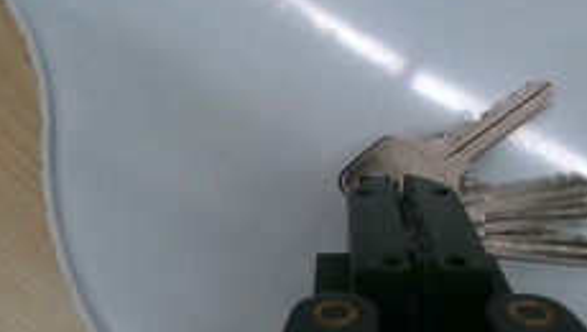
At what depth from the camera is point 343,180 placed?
0.425 ft

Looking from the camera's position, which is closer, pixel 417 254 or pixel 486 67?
pixel 417 254

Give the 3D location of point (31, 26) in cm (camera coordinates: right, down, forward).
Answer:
(-6.3, -3.3, 14.3)

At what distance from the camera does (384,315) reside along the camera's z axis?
0.262ft

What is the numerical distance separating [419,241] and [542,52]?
0.202ft

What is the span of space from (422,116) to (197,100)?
0.054 metres

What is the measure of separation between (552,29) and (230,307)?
3.90 inches

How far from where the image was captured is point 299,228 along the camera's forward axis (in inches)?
5.17

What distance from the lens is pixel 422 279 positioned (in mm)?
82

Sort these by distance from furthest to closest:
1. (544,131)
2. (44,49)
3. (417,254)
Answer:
(44,49), (544,131), (417,254)

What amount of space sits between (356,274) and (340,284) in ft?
0.035

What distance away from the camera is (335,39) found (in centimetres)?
13.2

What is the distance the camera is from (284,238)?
0.132 metres

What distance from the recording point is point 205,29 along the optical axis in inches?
5.42

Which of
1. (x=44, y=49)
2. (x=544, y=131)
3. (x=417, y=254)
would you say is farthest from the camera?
(x=44, y=49)

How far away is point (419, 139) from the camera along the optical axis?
12.3 cm

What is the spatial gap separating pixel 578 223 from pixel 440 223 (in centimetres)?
5.0

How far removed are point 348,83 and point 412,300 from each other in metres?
0.065

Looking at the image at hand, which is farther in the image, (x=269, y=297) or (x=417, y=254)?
(x=269, y=297)

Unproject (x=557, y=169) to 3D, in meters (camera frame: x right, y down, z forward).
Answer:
(0.060, 0.001, 0.121)

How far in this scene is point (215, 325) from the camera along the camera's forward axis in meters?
0.134

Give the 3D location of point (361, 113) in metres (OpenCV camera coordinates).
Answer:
(0.016, -0.012, 0.130)
